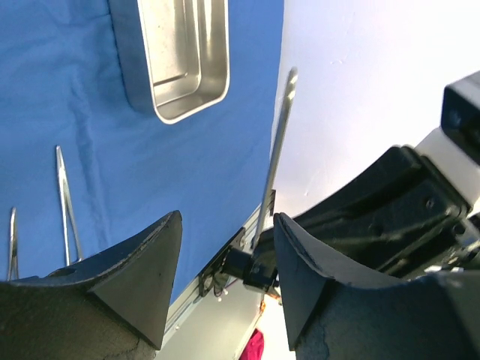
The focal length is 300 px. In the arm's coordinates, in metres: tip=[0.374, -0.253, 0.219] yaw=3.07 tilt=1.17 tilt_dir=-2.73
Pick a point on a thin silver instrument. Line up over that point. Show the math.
Thin silver instrument: pixel (65, 200)
Where the gripper would land: (7, 157)
Offset right in the image ≈ 0.036 m
Offset up in the image ≈ -0.057 m
Image right, in the arm's axes = (cos(yaw), sin(yaw)) = (cos(3.07), sin(3.07)) = (-0.997, 0.072)
Image up, in the arm's axes = (-sin(yaw), cos(yaw)) = (-0.072, -0.997)
Move = offset right × image right + offset up × image up = 0.036 × (-0.997, 0.072) + (-0.057) × (-0.072, -0.997) = (-0.032, 0.059) m
Target = tip + move = (0.374, -0.253) + (-0.032, 0.059) = (0.342, -0.194) m
Length of the move = √((-0.032)² + 0.059²) = 0.067 m
Lined up already (within 0.02 m)? 0.067 ≥ 0.02, so no
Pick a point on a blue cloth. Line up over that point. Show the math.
Blue cloth: pixel (136, 168)
Where the gripper would land: (7, 157)
Offset right in the image ≈ 0.127 m
Offset up in the image ≈ -0.057 m
Image right, in the arm's axes = (cos(yaw), sin(yaw)) = (cos(3.07), sin(3.07)) = (-0.997, 0.072)
Image up, in the arm's axes = (-sin(yaw), cos(yaw)) = (-0.072, -0.997)
Move = offset right × image right + offset up × image up = 0.127 × (-0.997, 0.072) + (-0.057) × (-0.072, -0.997) = (-0.123, 0.066) m
Target = tip + move = (0.374, -0.253) + (-0.123, 0.066) = (0.251, -0.187) m
Length of the move = √((-0.123)² + 0.066²) = 0.140 m
Lined up already (within 0.02 m)? 0.140 ≥ 0.02, so no
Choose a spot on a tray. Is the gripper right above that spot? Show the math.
Tray: pixel (172, 41)
Where the gripper would land: (7, 157)
Offset right in the image ≈ 0.214 m
Offset up in the image ≈ 0.082 m
Image right, in the arm's axes = (cos(yaw), sin(yaw)) = (cos(3.07), sin(3.07)) = (-0.997, 0.072)
Image up, in the arm's axes = (-sin(yaw), cos(yaw)) = (-0.072, -0.997)
Move = offset right × image right + offset up × image up = 0.214 × (-0.997, 0.072) + 0.082 × (-0.072, -0.997) = (-0.219, -0.066) m
Target = tip + move = (0.374, -0.253) + (-0.219, -0.066) = (0.155, -0.319) m
Length of the move = √((-0.219)² + (-0.066)²) = 0.229 m
Lined up (within 0.02 m)? 0.229 ≥ 0.02, so no
